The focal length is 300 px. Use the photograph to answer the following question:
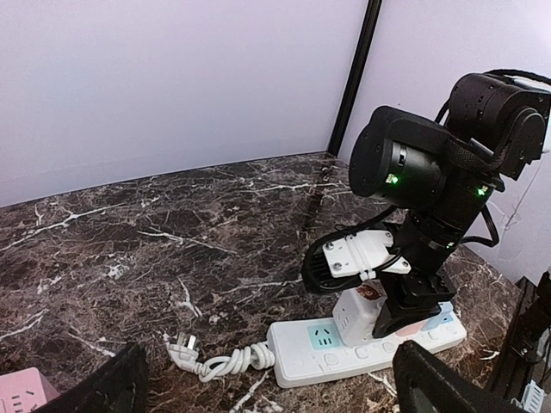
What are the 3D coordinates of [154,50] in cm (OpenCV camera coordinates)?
(-22.2, -30.7, 49.1)

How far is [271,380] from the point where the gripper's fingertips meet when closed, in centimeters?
24.9

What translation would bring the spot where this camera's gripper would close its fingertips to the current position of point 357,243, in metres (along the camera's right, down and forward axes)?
(0.078, -0.022, 0.165)

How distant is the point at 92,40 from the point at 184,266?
0.431 metres

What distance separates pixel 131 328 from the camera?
1.025 ft

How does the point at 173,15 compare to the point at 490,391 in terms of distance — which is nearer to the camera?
the point at 490,391

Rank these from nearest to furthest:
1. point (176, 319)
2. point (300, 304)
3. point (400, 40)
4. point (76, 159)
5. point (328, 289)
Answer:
point (328, 289) < point (176, 319) < point (300, 304) < point (76, 159) < point (400, 40)

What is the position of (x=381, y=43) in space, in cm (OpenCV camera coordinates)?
(34.7, -50.3, 76.3)

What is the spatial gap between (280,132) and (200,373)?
0.678 metres

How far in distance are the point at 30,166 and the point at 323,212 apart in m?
0.614

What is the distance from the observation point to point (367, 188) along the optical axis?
20.0cm

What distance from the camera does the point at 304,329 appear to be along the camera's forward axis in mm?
331

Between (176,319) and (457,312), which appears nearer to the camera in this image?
(176,319)

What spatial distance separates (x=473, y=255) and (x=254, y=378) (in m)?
0.597

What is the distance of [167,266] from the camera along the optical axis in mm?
410

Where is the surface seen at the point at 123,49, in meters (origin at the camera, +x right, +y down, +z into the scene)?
(-0.271, -0.296, 0.453)

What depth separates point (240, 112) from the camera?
2.305 ft

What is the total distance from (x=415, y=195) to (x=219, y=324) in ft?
0.902

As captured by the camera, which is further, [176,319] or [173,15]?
[173,15]

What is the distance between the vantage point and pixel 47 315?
0.287 meters

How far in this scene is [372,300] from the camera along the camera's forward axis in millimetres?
292

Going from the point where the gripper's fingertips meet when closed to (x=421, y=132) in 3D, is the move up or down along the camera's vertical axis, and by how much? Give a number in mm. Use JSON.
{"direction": "up", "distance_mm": 106}

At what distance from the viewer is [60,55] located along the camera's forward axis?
1.259 ft

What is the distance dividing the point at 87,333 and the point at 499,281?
31.01 inches

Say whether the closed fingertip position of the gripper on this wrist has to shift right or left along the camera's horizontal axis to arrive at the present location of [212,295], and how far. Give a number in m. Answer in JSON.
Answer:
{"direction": "left", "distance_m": 0.079}

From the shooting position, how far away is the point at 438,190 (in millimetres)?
195

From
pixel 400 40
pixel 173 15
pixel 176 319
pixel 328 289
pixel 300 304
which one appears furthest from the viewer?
pixel 400 40
